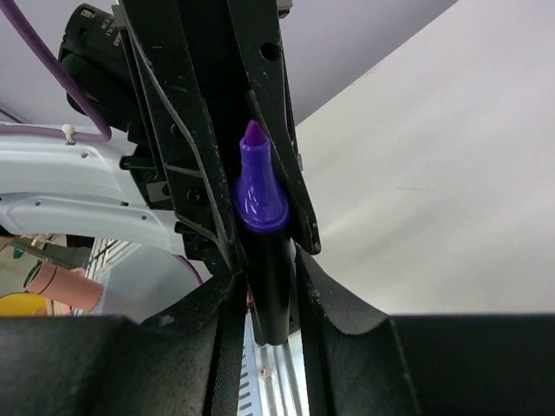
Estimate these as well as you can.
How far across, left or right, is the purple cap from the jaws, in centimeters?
left by 0.2
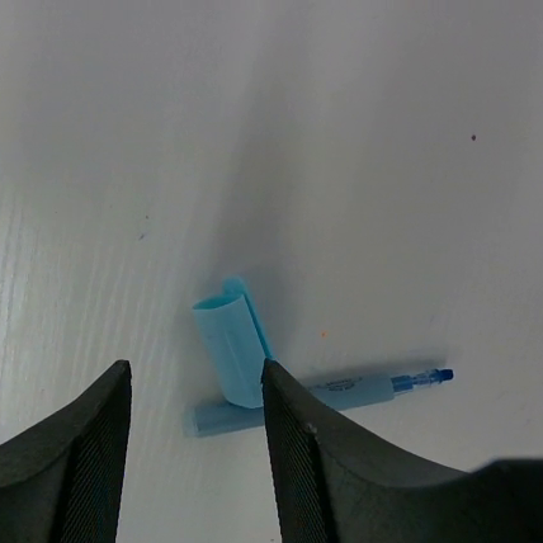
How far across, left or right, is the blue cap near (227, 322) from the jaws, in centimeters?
right by 1.1
